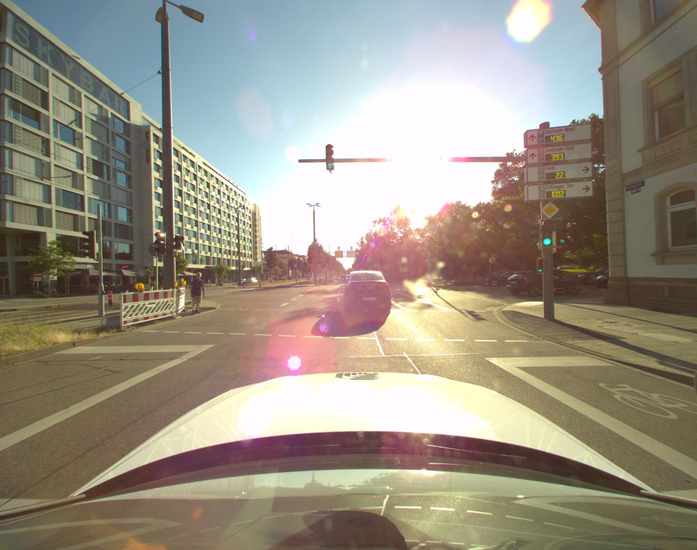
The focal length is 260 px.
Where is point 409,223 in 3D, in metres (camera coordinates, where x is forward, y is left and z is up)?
(57.66, -12.48, 11.03)

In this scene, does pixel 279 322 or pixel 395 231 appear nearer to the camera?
pixel 279 322

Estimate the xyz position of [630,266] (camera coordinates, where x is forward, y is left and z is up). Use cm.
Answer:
(965, -1024, 28)

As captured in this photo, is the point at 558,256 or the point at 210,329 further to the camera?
the point at 558,256

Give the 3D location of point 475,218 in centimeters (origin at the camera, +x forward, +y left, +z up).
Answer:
(3779, -1774, 782)

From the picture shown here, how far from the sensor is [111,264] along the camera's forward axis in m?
43.4

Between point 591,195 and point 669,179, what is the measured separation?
3120mm

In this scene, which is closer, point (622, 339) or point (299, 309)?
point (622, 339)

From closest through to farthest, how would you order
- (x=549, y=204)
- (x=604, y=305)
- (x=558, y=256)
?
(x=549, y=204)
(x=604, y=305)
(x=558, y=256)

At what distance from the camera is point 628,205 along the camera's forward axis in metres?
9.65

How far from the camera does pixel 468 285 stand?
2733 centimetres

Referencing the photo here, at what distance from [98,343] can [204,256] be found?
69266 mm

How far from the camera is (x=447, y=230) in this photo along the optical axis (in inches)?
2252

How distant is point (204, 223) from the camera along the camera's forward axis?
67.6 m

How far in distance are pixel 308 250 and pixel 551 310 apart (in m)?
39.7

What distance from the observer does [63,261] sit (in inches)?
1267

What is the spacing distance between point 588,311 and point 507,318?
9.94 feet

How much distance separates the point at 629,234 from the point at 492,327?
7225 millimetres

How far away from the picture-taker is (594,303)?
414 inches

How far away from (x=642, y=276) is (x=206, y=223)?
78.0 metres

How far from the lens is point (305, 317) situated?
379 inches

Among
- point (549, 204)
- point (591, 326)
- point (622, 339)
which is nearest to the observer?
point (622, 339)

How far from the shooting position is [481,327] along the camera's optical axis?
7508 mm
